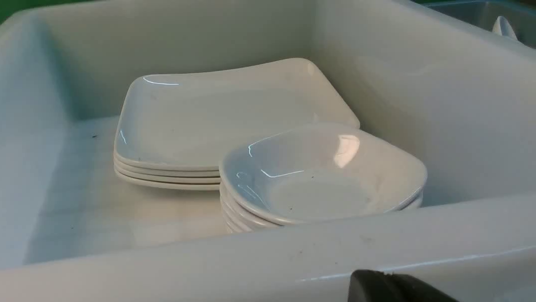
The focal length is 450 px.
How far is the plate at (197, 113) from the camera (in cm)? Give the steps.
True span ≈ 22.7 cm
Edge pixels: (117, 130), (346, 103)
Span in pixels = √((346 - 117)² + (130 - 103)²) = 231 px
Distance from the camera = focal length · true span / span in pixels = 450 · 22.7 / 231 = 44.2 cm
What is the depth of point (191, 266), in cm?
14.5
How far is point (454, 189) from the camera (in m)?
0.331
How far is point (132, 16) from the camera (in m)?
0.546
